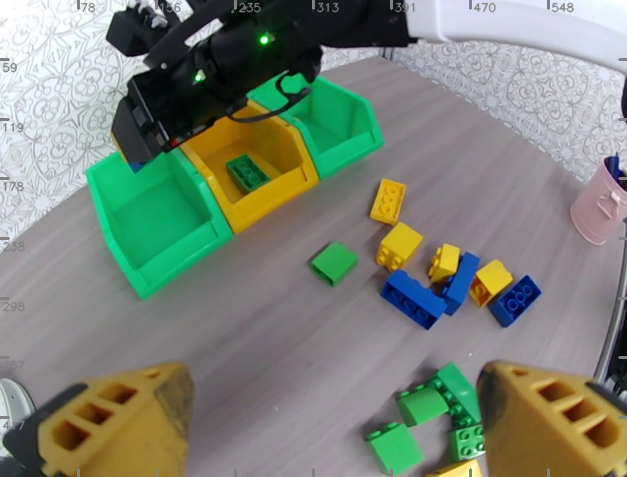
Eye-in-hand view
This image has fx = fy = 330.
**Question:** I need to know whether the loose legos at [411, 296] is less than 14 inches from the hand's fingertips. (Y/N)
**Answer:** Y.

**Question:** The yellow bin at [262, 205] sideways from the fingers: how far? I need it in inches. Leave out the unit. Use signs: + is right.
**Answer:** -2.8

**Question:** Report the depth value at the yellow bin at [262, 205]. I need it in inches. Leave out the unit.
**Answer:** 13.8

